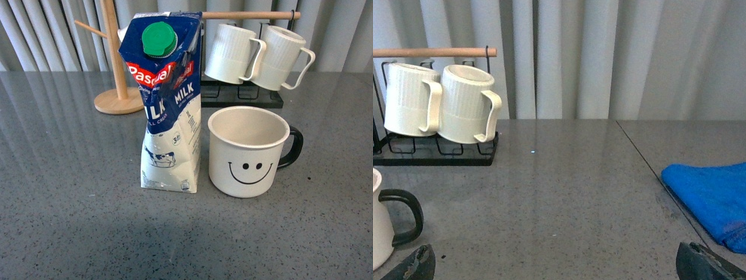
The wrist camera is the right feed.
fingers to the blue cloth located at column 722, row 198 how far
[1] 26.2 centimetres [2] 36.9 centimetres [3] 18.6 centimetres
2
